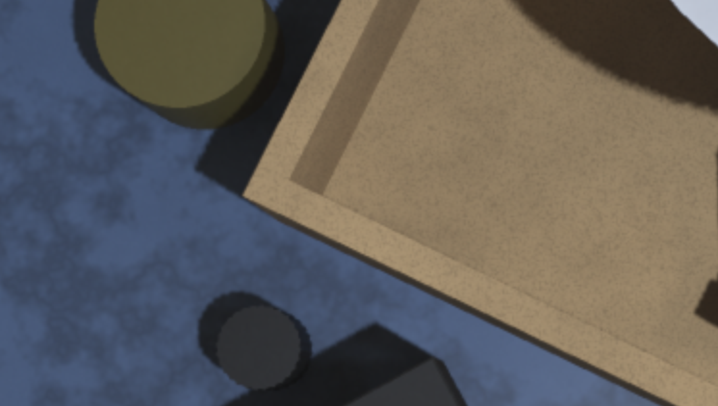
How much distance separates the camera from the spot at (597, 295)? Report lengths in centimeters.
Approximately 60.7 cm.
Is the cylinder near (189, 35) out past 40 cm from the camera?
Yes.
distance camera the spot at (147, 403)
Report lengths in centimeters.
Approximately 62.2 cm.
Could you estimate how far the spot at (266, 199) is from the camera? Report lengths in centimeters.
Approximately 55.0 cm.
